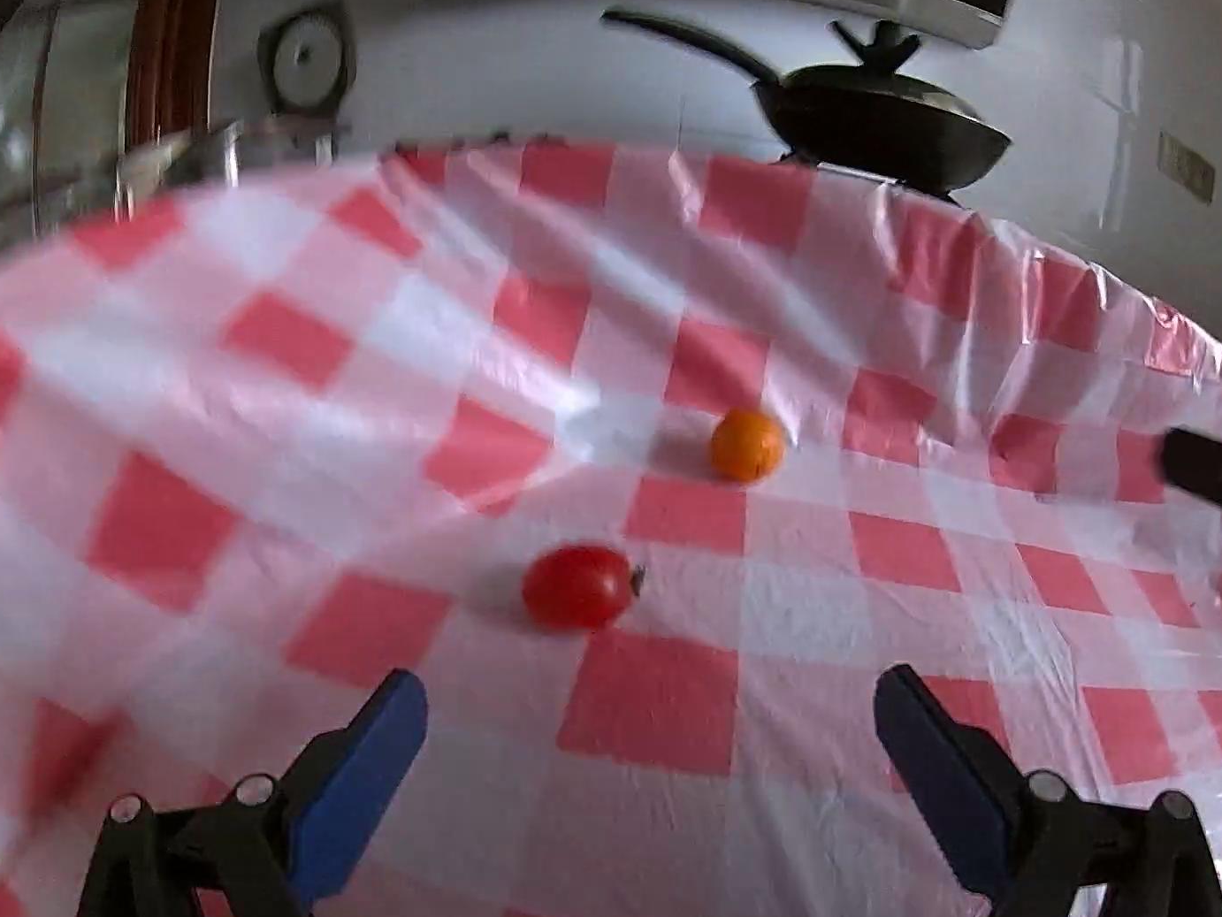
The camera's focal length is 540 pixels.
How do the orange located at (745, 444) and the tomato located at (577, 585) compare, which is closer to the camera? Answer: The tomato.
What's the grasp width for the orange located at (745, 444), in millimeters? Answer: Roughly 40mm.
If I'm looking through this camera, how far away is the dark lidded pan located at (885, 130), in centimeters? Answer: Roughly 38.2cm.
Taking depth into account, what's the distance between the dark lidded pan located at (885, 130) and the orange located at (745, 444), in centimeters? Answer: Roughly 38.8cm.
